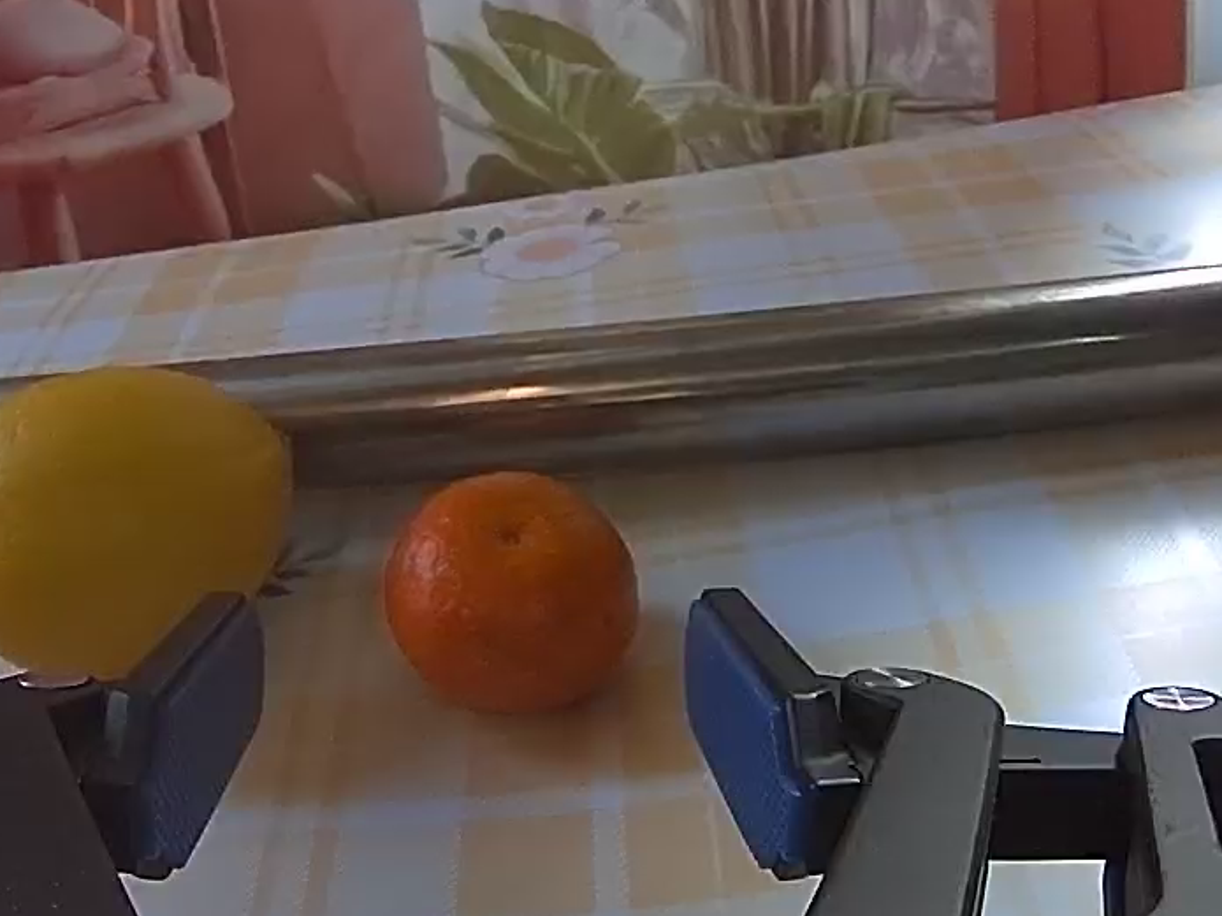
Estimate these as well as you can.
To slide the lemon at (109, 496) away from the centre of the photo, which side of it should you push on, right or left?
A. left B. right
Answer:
B
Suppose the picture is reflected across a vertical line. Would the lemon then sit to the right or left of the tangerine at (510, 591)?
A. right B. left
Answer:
A
